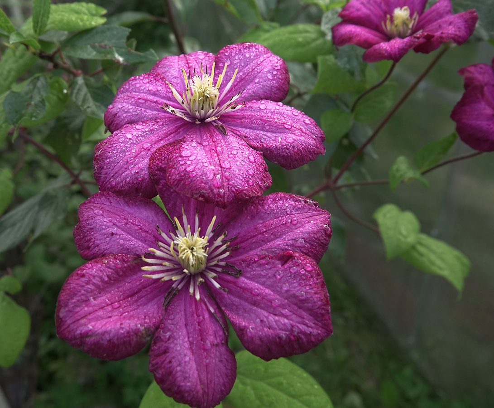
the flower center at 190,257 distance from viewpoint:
268 millimetres
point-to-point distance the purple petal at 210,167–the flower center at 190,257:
46 millimetres
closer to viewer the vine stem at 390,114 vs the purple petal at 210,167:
the purple petal
